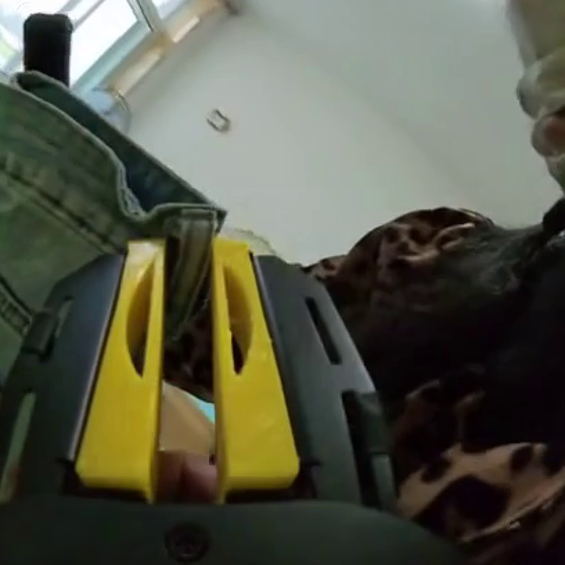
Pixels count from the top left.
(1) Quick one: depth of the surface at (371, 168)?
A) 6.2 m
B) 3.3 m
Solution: B)
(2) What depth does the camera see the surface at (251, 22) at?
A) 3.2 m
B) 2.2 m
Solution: A)
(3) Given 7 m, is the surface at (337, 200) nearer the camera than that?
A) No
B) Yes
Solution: B)
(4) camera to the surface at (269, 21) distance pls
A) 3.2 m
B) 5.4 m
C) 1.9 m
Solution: A)
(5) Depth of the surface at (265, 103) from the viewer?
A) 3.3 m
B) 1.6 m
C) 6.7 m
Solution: A)
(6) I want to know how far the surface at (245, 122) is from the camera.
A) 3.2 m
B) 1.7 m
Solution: A)
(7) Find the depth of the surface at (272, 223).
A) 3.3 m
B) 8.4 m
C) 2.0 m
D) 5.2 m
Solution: A)
